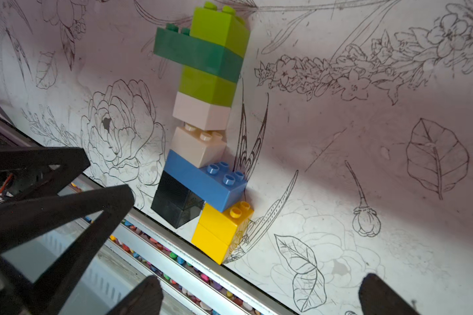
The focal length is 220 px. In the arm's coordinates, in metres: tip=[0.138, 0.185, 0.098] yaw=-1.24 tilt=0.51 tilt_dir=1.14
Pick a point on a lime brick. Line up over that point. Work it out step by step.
Lime brick: at (220, 28)
Spot straight below the gripper: (305, 215)
Error right in the image ≈ -0.056 m
Error up in the image ≈ 0.129 m
Image right, in the arm's axes = (cos(yaw), sin(yaw)) = (cos(-1.24), sin(-1.24)) = (0.325, -0.946)
Image up, in the arm's axes = (-sin(yaw), cos(yaw)) = (0.946, 0.325)
Move = error right · image right + error up · image up = -0.056 · (0.325, -0.946) + 0.129 · (0.946, 0.325) = (0.104, 0.095) m
Goal = tip + move = (0.138, 0.185) + (0.104, 0.095) = (0.242, 0.280) m
Distance to move = √(0.104² + 0.095²) = 0.141 m
Lined up to begin with (within 0.02 m)? 0.141 ≥ 0.02, so no
